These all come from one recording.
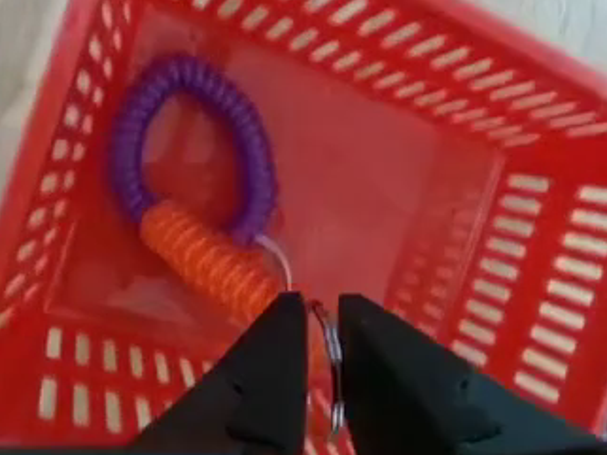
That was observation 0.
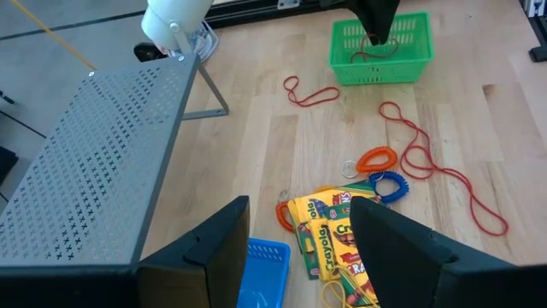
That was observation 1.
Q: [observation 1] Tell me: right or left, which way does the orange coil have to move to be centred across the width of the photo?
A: left
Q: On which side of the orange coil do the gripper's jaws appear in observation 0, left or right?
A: right
